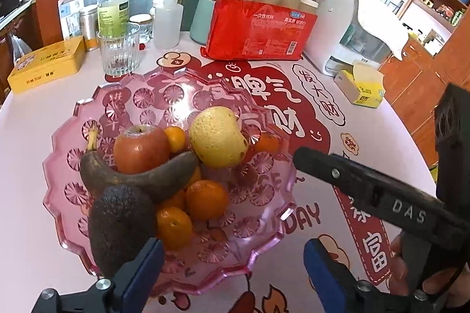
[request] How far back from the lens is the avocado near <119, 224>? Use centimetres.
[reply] approximately 12.8cm
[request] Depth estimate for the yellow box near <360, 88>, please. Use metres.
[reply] approximately 0.452m
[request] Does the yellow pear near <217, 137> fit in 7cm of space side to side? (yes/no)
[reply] yes
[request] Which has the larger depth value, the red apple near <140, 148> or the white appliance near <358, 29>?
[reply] the white appliance
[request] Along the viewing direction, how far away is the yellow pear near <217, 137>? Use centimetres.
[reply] approximately 21.4cm
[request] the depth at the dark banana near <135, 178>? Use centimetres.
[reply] approximately 18.3cm
